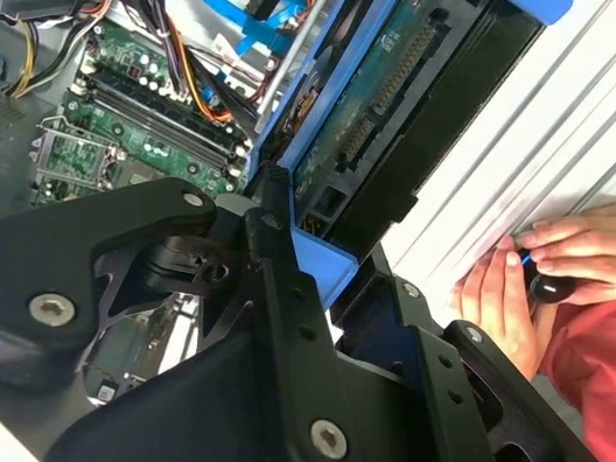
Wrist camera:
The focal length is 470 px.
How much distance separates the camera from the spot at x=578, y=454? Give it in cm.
9.1
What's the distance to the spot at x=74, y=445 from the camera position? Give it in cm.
5.3
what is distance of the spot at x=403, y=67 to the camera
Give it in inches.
4.2
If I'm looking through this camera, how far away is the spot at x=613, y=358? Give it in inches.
24.3
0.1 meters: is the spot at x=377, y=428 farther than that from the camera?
no
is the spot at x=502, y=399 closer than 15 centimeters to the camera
yes
